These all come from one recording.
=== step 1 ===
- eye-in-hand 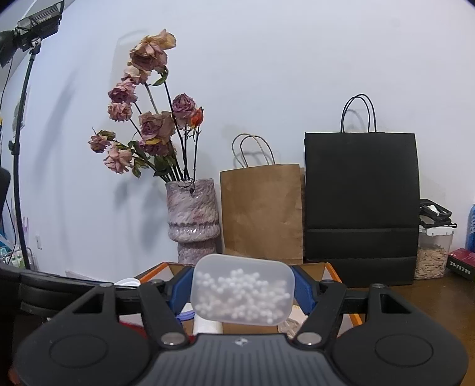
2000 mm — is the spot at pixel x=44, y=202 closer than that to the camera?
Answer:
yes
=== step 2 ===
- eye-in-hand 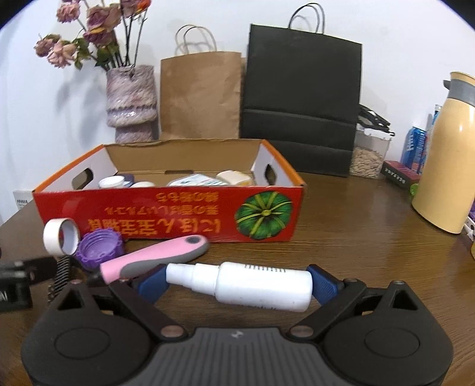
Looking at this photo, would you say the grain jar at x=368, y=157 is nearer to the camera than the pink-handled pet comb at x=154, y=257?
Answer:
no
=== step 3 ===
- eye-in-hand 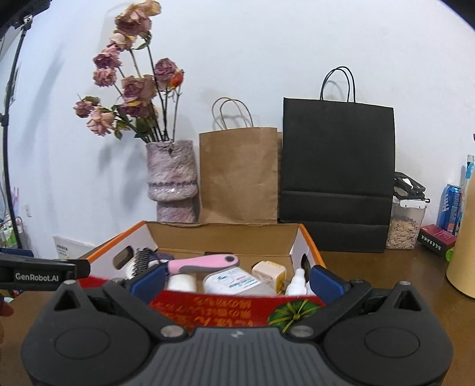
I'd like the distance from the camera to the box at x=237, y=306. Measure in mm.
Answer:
214 mm
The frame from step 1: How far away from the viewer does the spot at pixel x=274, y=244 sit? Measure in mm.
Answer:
513 mm
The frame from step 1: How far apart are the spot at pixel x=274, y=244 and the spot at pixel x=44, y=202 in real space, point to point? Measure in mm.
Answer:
1318 mm
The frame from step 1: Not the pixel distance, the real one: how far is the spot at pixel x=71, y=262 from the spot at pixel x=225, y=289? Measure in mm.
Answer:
1222 mm
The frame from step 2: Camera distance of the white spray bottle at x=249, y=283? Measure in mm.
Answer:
116 mm
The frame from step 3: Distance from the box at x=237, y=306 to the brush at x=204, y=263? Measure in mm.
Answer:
129 mm
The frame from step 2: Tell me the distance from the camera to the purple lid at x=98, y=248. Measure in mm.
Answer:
192 mm
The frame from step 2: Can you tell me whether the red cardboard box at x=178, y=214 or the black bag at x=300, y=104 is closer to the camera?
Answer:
the red cardboard box
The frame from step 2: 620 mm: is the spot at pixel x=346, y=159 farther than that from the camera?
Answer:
no
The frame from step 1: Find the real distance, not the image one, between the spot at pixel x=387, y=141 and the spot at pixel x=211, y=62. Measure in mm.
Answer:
536 mm
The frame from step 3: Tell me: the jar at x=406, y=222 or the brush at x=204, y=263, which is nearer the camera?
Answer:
the brush
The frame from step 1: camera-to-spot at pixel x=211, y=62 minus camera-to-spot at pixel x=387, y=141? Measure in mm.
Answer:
230 mm
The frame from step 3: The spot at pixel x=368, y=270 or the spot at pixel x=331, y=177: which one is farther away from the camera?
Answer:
the spot at pixel x=331, y=177
